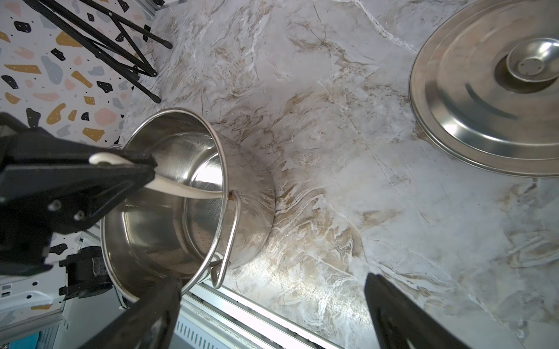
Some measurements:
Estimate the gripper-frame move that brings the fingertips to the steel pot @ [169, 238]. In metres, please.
Left: 0.222 metres; down: 0.205 metres; forward: 0.241 metres
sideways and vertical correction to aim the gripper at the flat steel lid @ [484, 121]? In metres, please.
Right: 0.286 metres; up: 0.028 metres
